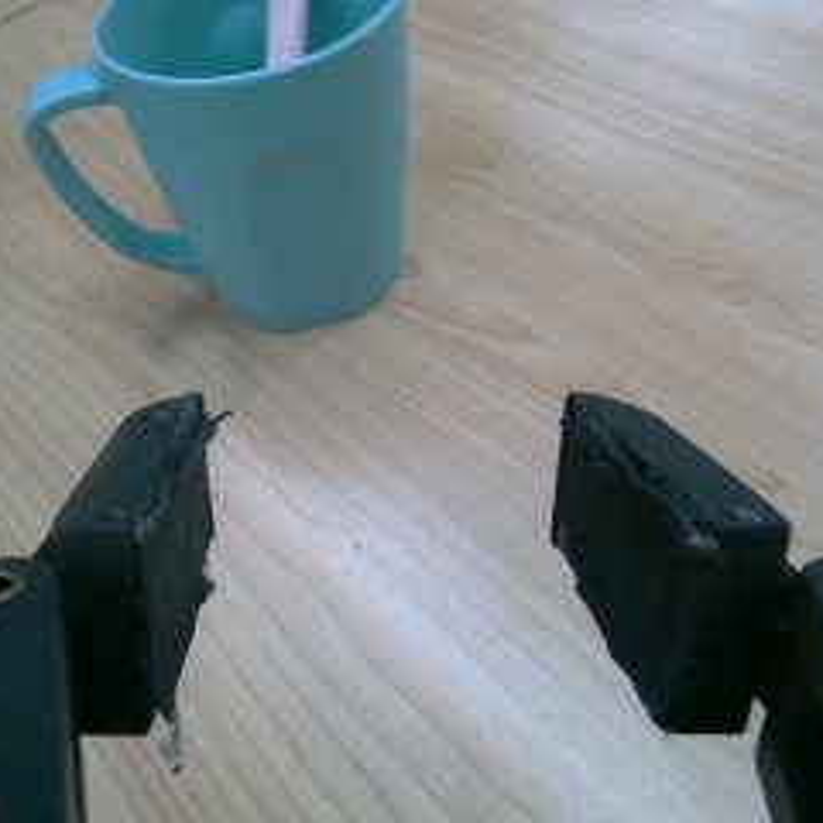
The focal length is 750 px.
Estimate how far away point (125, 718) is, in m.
0.075
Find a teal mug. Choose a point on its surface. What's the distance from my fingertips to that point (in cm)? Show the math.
Where the fingertips would meet: pixel (383, 454), depth ≈ 11.2 cm
Teal mug: pixel (272, 145), depth ≈ 19.4 cm
Forward = object depth − fingertip depth = 19.4 − 11.2 = 8.2 cm
Right of the fingertips ≈ -2.2 cm
Down from the fingertips ≈ -7.5 cm
Distance = √(forward² + right² + down²) = √(8.2² + (-2.2)² + (-7.5)²) = 11.3 cm
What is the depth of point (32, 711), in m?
0.054
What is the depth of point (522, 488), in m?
0.215
